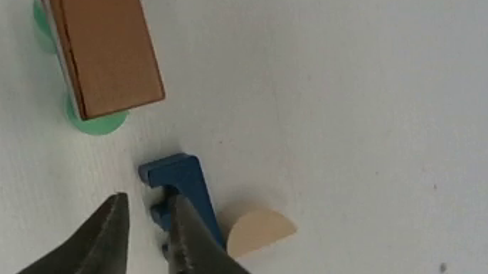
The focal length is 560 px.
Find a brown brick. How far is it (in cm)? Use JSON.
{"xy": [100, 24], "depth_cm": 18.4}
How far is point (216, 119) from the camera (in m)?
0.336
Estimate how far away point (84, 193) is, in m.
0.321
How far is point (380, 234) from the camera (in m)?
0.365
